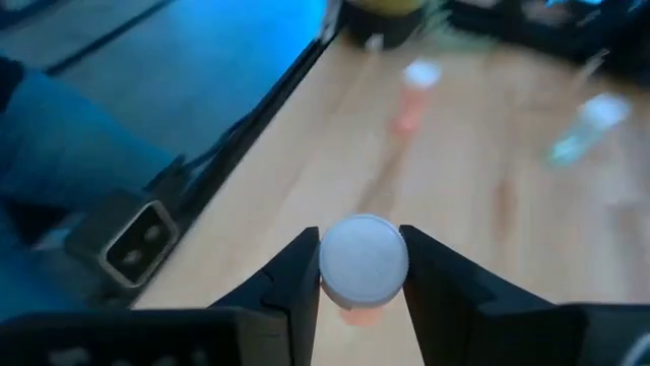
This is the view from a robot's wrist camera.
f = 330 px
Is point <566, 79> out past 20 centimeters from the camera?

yep

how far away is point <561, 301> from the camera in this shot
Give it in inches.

9 inches

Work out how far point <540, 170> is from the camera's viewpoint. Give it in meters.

0.30 meters

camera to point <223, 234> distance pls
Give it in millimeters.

237 millimeters

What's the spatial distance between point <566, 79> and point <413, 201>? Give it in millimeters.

293 millimeters

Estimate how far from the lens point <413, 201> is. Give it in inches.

11 inches

